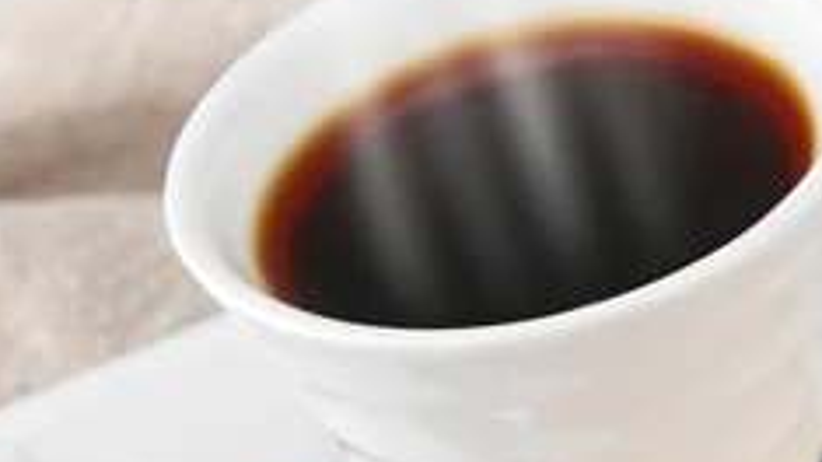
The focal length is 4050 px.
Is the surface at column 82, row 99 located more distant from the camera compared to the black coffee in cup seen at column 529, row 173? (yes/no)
Yes.
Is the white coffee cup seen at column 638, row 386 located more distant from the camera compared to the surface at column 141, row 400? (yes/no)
No.
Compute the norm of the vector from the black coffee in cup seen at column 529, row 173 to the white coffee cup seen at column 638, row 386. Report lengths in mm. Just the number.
36
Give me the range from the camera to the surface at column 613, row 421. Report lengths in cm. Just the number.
40.1
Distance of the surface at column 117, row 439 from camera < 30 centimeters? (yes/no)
No.
